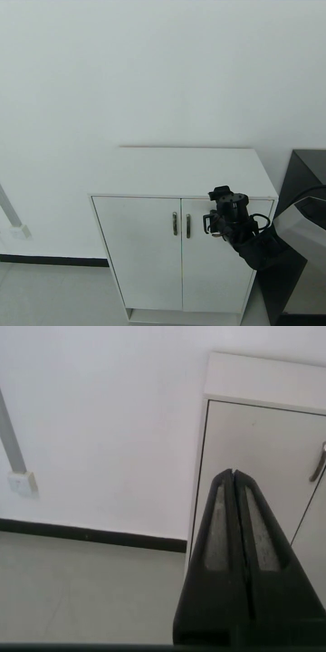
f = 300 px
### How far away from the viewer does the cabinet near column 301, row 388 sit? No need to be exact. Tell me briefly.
Around 52 centimeters.

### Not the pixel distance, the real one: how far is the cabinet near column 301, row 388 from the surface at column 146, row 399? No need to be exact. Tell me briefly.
It's about 40 centimeters.

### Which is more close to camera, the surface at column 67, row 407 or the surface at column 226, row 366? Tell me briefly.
That would be the surface at column 226, row 366.

